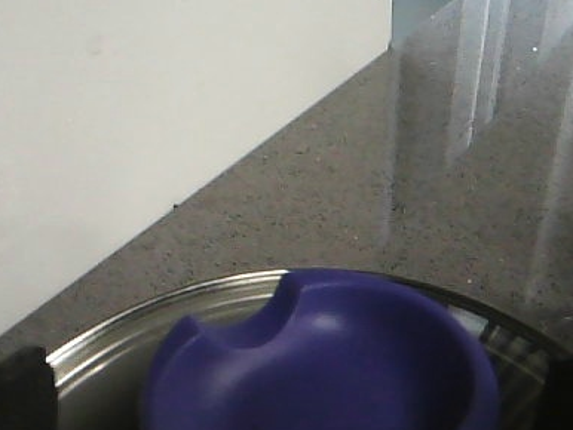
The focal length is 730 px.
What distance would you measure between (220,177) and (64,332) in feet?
0.613

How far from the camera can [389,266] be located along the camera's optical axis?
1.554ft

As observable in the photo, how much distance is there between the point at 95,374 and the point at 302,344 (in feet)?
0.276

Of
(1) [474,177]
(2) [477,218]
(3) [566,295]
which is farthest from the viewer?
(1) [474,177]

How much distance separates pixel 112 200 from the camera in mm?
468

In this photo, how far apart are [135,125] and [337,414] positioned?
1.182 ft

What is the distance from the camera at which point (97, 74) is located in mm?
427

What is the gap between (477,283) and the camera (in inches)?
17.97

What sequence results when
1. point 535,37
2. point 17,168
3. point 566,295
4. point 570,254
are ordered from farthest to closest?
point 535,37, point 570,254, point 566,295, point 17,168

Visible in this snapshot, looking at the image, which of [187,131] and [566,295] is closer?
[566,295]

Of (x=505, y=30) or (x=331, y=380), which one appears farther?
(x=505, y=30)

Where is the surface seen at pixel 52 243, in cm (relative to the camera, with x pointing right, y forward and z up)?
(-13.7, 43.3, -1.7)

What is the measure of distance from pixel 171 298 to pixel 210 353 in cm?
7.8

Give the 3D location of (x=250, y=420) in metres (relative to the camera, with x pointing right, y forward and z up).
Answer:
(-0.007, 0.134, -0.037)

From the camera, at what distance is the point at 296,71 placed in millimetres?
628

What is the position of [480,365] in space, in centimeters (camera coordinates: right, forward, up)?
(3.5, 13.3, -2.7)

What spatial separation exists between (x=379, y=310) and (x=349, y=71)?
0.596 meters

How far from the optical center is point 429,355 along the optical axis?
0.140m

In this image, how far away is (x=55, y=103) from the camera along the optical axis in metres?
0.406

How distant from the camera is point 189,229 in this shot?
19.90 inches

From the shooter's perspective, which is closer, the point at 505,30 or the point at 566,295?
the point at 566,295

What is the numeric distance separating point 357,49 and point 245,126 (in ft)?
0.642

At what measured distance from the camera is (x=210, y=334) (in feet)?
0.476
